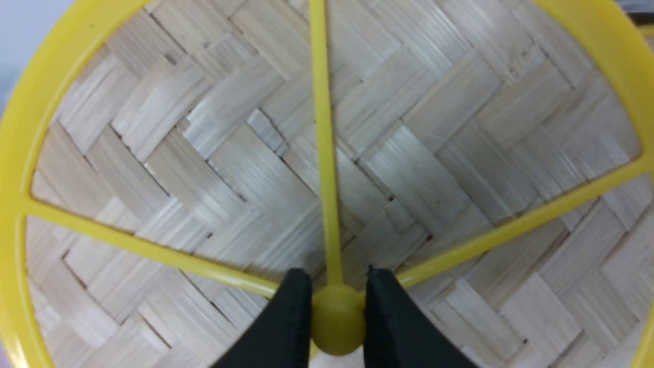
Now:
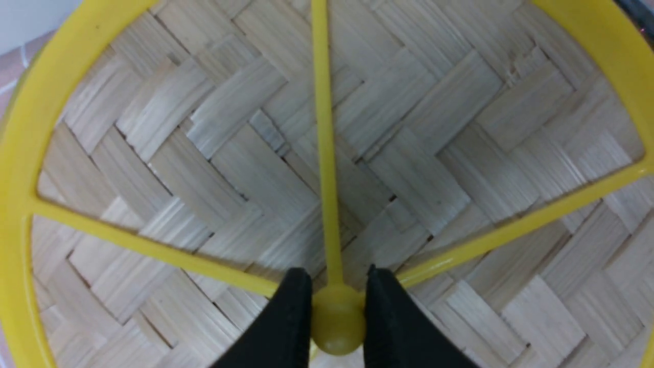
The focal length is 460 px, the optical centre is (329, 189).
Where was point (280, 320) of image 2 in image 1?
on the gripper
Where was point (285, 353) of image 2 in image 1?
on the gripper
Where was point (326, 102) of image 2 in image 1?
moved
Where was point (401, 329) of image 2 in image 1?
on the gripper
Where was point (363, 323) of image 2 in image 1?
on the gripper
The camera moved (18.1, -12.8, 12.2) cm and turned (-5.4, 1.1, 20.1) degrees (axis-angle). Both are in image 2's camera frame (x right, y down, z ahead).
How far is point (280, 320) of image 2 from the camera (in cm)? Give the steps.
Match in image 1: it moves with the camera, so can't triangulate
Depth by eye ≈ 8.8 cm
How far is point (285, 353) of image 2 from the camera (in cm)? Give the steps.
Match in image 1: it moves with the camera, so can't triangulate
Depth by eye ≈ 7.7 cm
